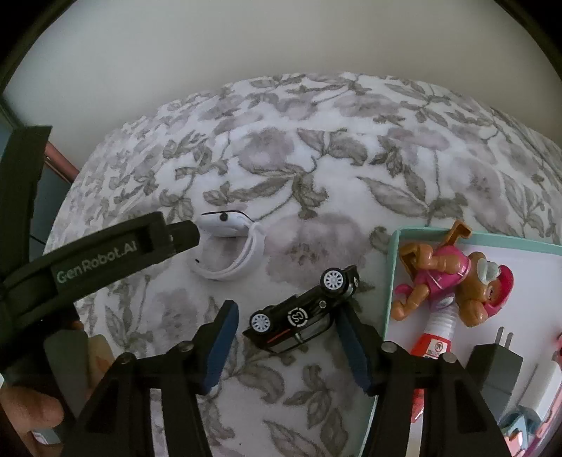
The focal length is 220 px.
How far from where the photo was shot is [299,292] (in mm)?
139

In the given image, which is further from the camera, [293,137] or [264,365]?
[293,137]

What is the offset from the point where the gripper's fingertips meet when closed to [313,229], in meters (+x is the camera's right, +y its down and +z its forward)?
(0.019, -0.050, 0.024)

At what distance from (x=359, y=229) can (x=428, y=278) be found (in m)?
0.062

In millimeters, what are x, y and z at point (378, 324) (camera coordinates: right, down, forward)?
(58, 48, 119)

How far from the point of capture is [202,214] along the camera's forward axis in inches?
5.75

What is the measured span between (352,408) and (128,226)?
0.153 m

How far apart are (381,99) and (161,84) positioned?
467 millimetres

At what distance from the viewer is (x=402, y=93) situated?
0.628 ft

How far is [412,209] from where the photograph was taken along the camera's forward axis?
0.138m

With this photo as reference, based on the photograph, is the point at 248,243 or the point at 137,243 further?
the point at 248,243

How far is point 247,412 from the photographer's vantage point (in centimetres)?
11.5

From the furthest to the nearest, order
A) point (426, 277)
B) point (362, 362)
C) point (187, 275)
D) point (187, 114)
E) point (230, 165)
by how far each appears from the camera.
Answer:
1. point (187, 114)
2. point (230, 165)
3. point (187, 275)
4. point (426, 277)
5. point (362, 362)

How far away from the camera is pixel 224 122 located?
0.787 feet

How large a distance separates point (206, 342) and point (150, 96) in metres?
0.587

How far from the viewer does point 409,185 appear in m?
0.146

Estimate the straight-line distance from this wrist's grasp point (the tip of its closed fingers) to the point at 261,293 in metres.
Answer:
0.024

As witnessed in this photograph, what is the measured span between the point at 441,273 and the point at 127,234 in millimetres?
145

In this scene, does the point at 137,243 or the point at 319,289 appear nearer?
the point at 137,243

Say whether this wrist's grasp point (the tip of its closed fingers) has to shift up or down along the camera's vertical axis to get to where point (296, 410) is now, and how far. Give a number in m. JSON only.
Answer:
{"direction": "down", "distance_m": 0.067}

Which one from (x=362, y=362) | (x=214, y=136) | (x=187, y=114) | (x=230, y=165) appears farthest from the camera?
(x=187, y=114)

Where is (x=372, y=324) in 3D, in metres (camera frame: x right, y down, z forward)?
(0.054, 0.047, 0.120)

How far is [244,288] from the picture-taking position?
0.491 feet

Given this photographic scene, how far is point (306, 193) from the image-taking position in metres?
0.164

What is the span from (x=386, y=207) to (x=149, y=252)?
0.149 m

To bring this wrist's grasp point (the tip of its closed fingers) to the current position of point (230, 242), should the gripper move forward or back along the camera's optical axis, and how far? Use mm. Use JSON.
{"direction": "forward", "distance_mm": 37}

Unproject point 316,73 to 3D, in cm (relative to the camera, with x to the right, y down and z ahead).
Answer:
(4.8, -26.1, 24.5)
